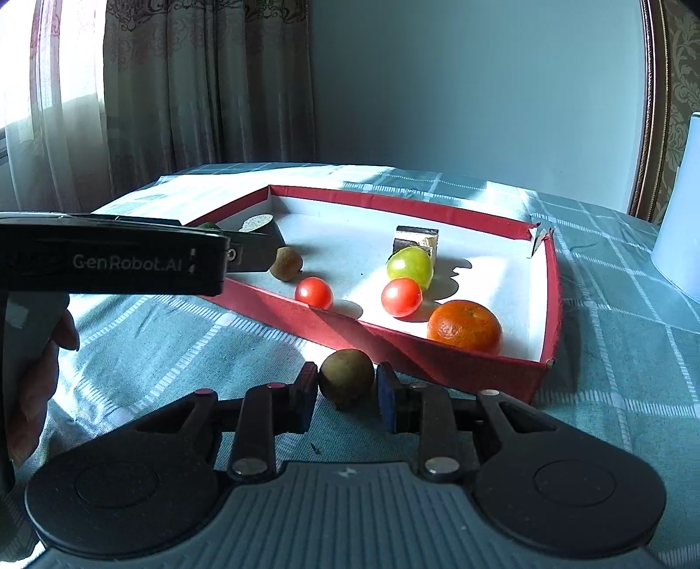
> Is the brown longan at pixel [285, 263] less broad than 5 centimetres? Answer in JSON.
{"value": true}
> For the brown longan at pixel [285, 263], the stationary target, which direction must the mandarin at pixel [463, 326] be moved horizontally in the image? Answer in JSON.
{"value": "left"}
> left or right: which way does the green grape at pixel [410, 266] go to reach the brown longan at pixel [285, 263]? Answer in JSON.
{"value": "left"}
